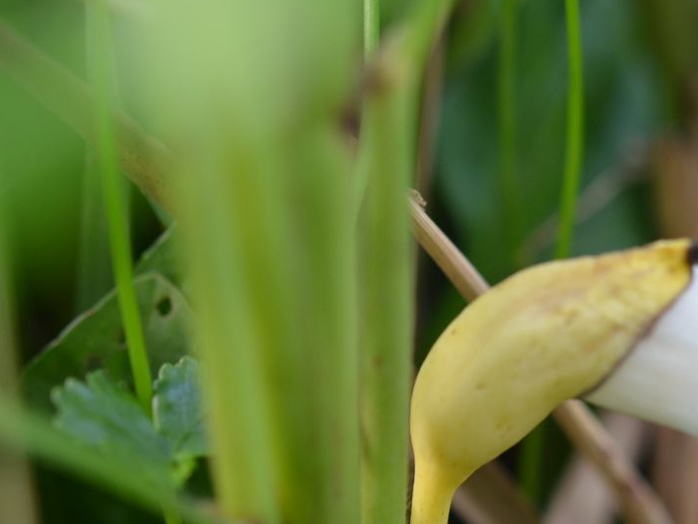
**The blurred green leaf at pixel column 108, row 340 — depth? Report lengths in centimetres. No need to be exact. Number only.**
15

